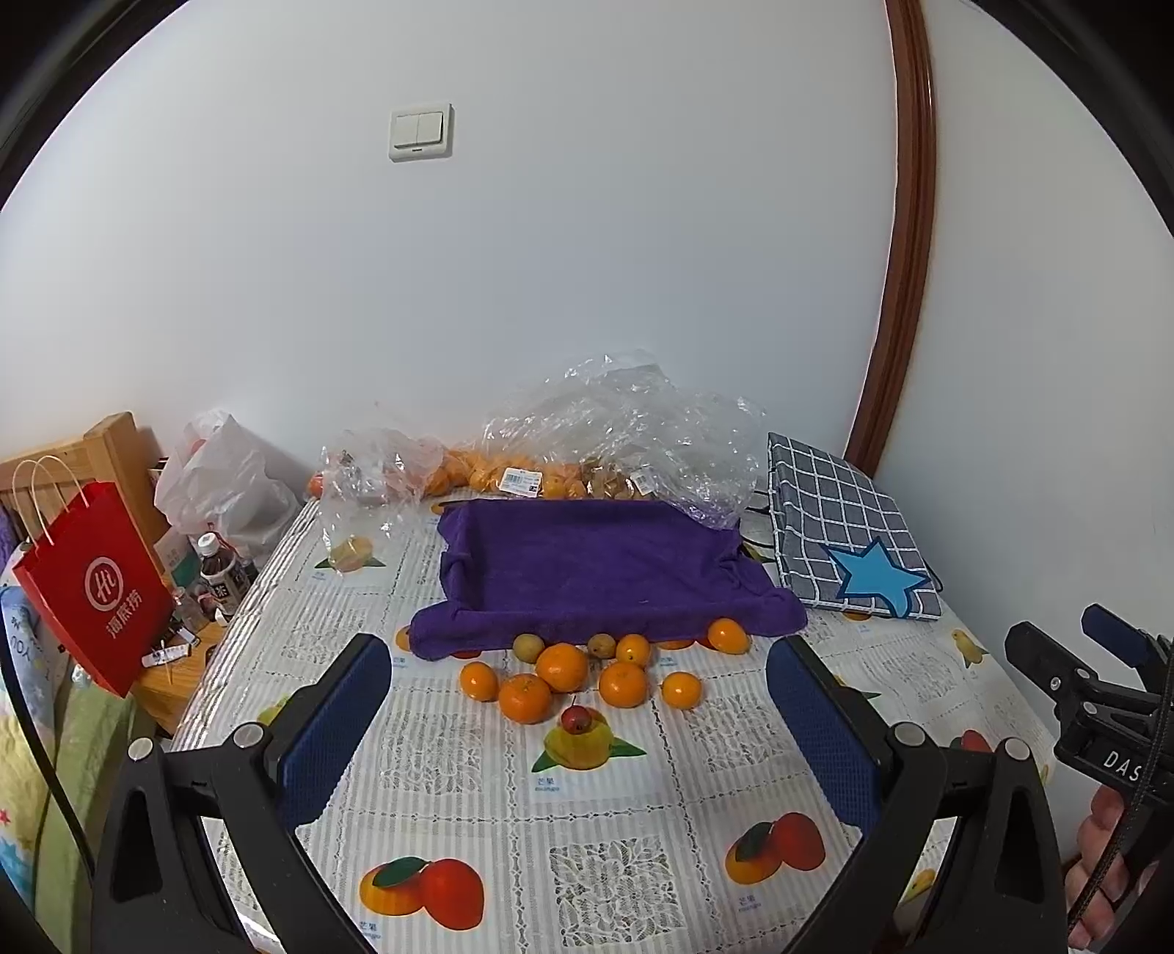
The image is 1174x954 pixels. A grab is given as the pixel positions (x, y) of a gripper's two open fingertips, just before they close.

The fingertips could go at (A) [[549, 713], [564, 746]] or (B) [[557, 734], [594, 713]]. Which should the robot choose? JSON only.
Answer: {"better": "B", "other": "slips"}

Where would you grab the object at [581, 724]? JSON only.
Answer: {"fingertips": [[555, 730], [596, 717]]}

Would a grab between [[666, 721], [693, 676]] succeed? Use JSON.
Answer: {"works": true}

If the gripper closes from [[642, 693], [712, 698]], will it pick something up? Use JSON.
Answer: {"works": false, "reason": "blocked"}

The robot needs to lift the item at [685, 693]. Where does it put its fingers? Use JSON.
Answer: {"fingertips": [[658, 675], [707, 712]]}

